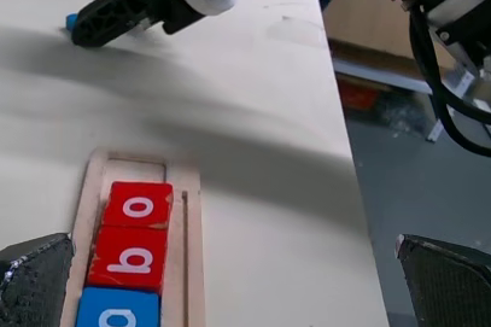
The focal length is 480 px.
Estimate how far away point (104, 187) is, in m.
0.25
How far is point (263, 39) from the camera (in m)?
0.42
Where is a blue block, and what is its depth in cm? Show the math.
Position in the image: (116, 326)
Edges: (76, 321), (158, 325)
Span in pixels = sqrt((158 - 76)^2 + (325 - 321)^2) = 82 px
Physical span ≈ 3.1 cm
Depth = focal length * physical span / span in pixels = 480 * 3.1 / 82 = 18.1 cm
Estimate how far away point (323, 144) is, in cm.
31.9
